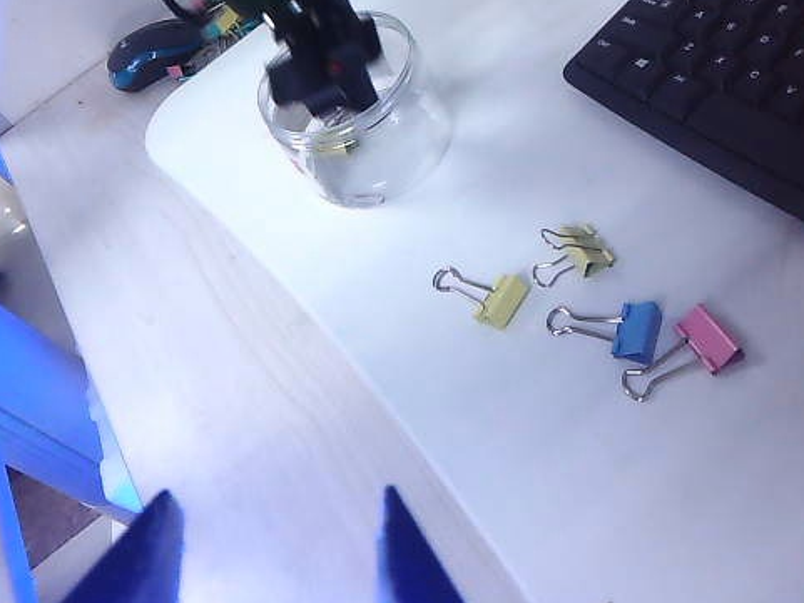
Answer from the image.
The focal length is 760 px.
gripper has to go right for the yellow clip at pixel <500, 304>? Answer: yep
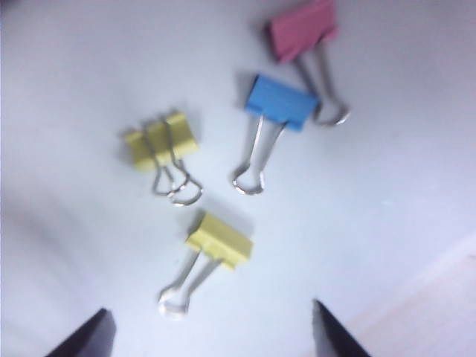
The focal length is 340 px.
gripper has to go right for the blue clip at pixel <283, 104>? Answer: yep
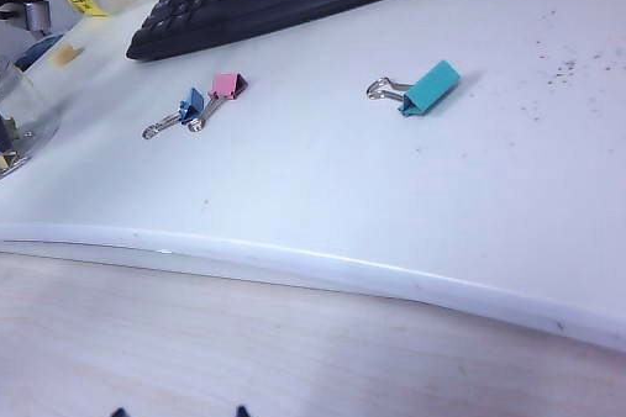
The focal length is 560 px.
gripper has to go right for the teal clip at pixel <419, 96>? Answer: yep
